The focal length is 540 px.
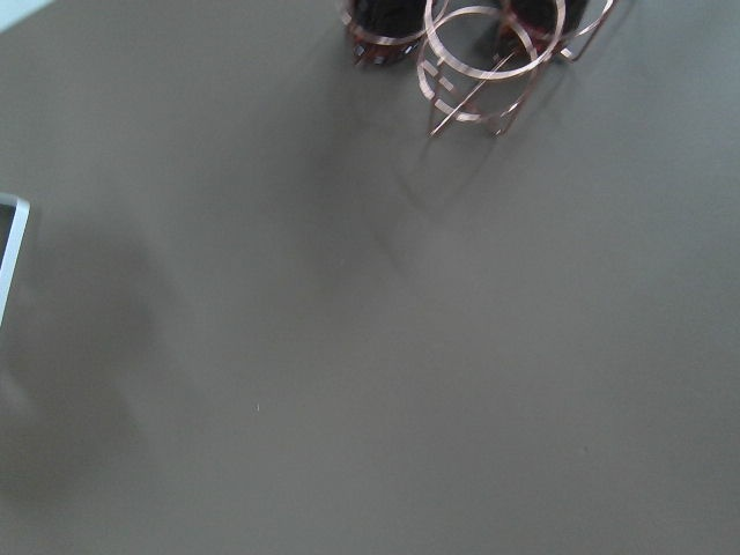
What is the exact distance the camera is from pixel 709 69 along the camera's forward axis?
1.517 ft

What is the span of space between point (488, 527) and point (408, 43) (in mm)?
400

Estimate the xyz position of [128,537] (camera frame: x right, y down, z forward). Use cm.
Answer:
(-18.9, 20.1, 42.0)

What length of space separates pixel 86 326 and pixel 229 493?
18.0cm

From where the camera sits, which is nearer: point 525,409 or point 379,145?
point 525,409

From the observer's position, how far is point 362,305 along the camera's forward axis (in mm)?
442

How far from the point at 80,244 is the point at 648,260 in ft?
1.551

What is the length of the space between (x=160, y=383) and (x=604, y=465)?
35.8 centimetres

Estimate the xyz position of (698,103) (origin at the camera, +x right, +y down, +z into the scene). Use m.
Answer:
(0.281, -0.152, 0.459)

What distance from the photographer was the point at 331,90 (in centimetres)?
46.8

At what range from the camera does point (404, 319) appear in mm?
439

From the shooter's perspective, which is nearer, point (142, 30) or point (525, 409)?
point (525, 409)

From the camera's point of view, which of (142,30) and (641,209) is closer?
(641,209)

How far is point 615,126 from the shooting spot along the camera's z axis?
1.501ft

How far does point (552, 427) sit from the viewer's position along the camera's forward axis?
16.64 inches

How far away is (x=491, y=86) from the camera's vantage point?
465 millimetres

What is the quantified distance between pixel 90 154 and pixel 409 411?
34.9 centimetres

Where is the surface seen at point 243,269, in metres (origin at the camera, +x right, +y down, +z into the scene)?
(-0.106, -0.009, 0.447)

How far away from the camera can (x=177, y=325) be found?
0.442 metres

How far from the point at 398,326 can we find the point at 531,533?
7.39 inches

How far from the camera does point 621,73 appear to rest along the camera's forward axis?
0.464 meters
